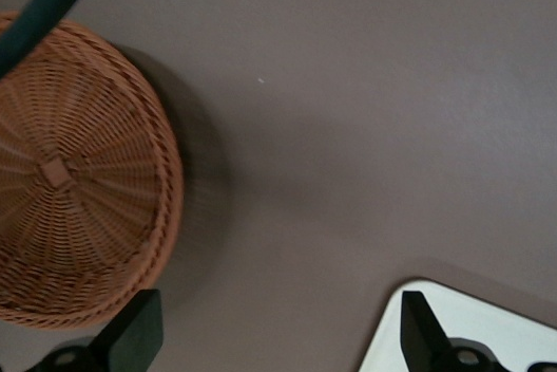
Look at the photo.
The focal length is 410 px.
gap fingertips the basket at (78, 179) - 33.0cm
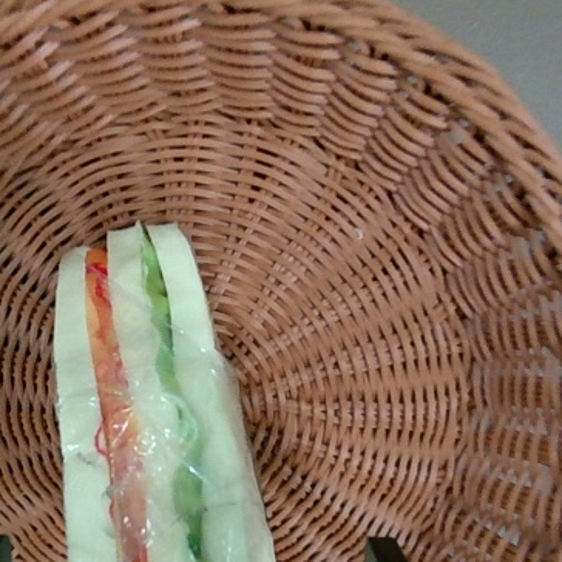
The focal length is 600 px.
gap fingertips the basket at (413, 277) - 12.8cm
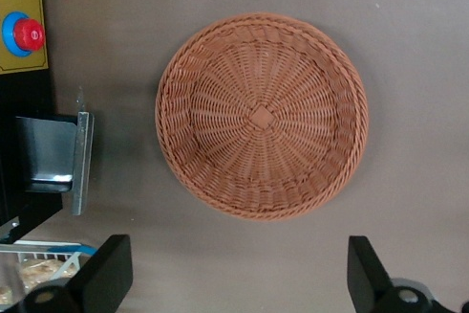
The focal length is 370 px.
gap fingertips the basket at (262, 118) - 38.6cm
